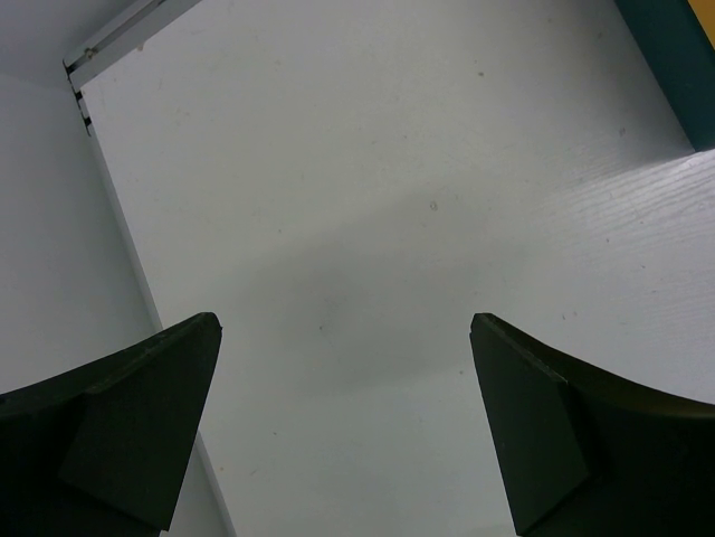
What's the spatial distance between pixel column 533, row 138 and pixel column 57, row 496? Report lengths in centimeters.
31.4

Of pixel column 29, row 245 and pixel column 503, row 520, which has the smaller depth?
pixel column 503, row 520

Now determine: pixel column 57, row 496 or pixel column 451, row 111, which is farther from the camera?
pixel column 451, row 111

